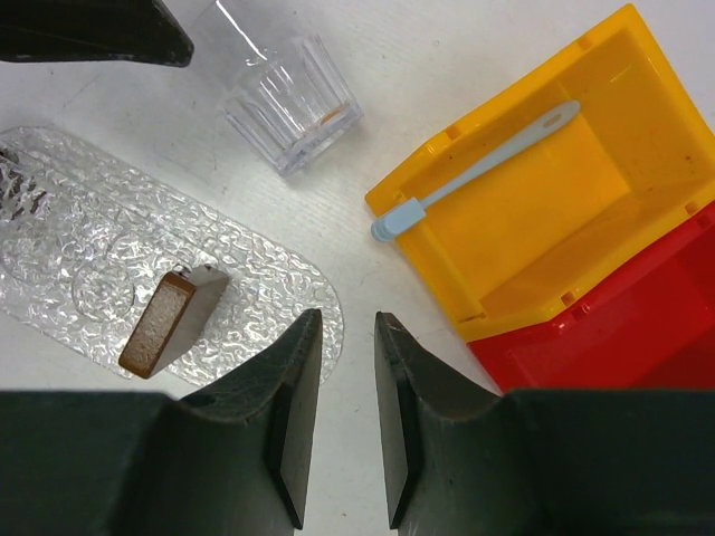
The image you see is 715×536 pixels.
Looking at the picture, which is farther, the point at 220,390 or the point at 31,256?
the point at 31,256

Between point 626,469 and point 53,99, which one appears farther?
point 53,99

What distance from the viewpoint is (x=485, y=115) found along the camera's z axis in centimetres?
24.0

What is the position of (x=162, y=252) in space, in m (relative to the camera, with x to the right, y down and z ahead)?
(-0.138, -0.010, 0.314)

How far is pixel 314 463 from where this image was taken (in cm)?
32.6

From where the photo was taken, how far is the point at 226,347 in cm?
31.9

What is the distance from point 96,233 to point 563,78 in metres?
0.325

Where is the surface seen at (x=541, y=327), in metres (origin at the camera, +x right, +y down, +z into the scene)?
(0.107, 0.036, 0.253)

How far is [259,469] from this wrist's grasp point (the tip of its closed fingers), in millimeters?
95

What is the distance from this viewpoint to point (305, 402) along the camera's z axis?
0.335ft

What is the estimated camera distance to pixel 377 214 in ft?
0.957

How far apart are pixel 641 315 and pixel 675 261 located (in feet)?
0.154

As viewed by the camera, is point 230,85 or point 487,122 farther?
point 230,85

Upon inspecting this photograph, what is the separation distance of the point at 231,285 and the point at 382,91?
177mm

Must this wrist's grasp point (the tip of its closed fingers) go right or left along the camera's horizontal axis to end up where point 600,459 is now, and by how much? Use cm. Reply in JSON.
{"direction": "right", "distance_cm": 2.0}

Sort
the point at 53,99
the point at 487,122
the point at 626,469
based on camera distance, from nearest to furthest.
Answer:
the point at 626,469
the point at 487,122
the point at 53,99

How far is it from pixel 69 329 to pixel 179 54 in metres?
0.227

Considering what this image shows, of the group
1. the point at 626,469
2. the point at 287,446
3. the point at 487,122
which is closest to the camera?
the point at 626,469

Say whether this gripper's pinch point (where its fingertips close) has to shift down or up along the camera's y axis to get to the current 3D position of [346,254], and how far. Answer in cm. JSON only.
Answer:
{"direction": "up", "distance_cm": 2.8}

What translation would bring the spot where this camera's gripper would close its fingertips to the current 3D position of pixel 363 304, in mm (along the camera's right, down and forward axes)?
(9, 9, 173)

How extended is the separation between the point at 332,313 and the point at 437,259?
0.089 meters

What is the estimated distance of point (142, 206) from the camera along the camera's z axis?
0.312 metres

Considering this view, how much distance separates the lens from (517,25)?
12.42 inches

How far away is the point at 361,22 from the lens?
12.27 inches

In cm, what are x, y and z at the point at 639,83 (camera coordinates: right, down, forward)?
(16.8, -10.8, 25.7)

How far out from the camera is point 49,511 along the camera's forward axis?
0.093 feet

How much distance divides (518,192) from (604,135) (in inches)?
2.82
